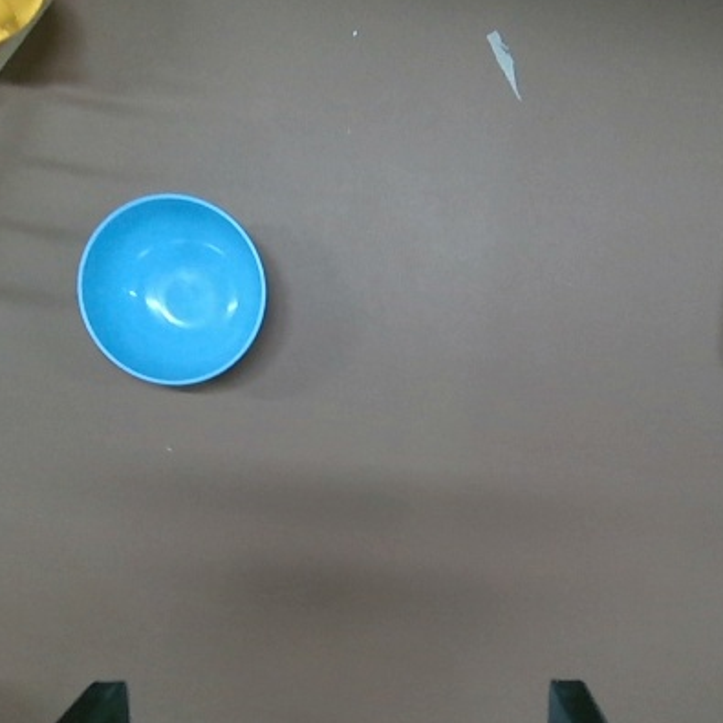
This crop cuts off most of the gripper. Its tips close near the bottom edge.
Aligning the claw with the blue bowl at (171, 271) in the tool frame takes 15 cm to the left and 15 cm up.
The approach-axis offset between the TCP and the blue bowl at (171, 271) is 39 cm.
